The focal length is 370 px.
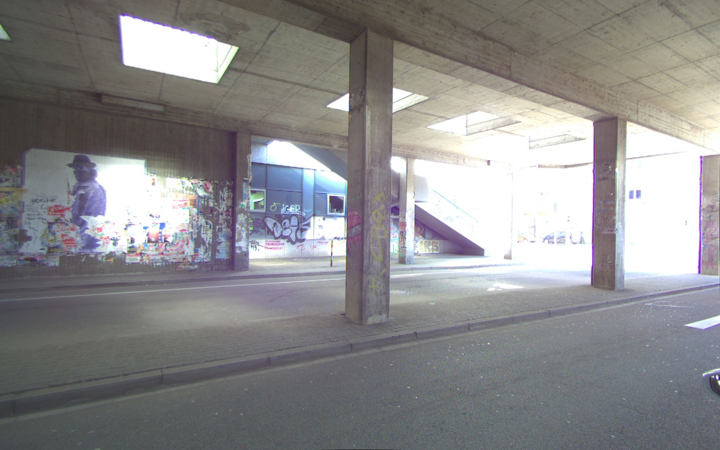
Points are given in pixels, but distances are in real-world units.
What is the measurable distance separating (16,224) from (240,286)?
241 inches

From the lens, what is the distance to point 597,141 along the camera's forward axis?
9170 millimetres

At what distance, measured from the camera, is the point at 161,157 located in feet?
36.9

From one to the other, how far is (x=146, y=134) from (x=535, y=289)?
11392 mm

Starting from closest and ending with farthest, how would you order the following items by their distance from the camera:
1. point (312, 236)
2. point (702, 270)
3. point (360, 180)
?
point (360, 180)
point (702, 270)
point (312, 236)

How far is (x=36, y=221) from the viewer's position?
384 inches

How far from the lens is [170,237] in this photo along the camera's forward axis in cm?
1140

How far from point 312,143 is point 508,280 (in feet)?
27.2

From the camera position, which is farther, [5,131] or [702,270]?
[702,270]

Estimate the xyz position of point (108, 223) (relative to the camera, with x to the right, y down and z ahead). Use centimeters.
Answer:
(-729, -12, 1057)

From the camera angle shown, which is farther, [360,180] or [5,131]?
[5,131]

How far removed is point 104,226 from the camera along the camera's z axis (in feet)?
34.5

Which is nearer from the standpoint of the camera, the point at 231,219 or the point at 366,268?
the point at 366,268

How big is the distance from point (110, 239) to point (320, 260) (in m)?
7.33

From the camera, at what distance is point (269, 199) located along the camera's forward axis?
54.1 feet

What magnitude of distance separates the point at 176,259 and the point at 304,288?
17.0ft

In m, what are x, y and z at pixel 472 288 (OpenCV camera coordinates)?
(2.65, 1.41, 8.90)

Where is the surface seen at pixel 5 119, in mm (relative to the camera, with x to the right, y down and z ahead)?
(-9102, -2658, 9393)

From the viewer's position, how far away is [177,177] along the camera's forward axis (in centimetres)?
1150

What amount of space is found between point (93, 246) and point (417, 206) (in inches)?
531

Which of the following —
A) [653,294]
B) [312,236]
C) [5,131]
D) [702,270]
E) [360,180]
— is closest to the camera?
[360,180]

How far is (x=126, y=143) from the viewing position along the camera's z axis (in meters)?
10.8

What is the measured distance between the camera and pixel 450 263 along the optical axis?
15.9 m
